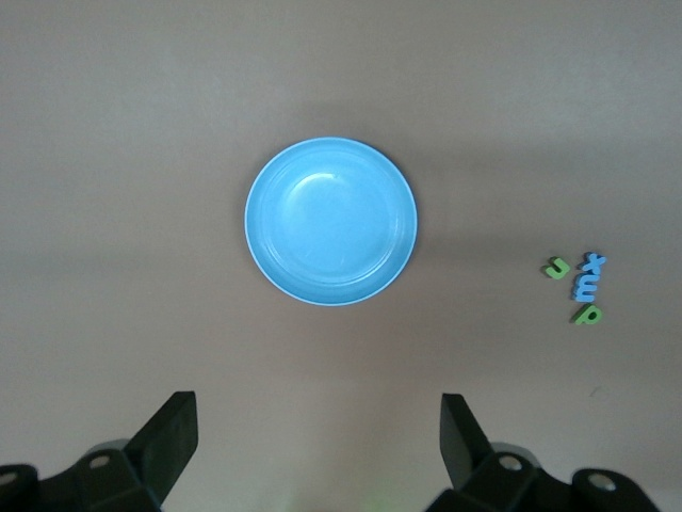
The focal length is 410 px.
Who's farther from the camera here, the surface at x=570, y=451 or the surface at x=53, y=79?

the surface at x=570, y=451

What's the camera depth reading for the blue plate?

49.9 centimeters

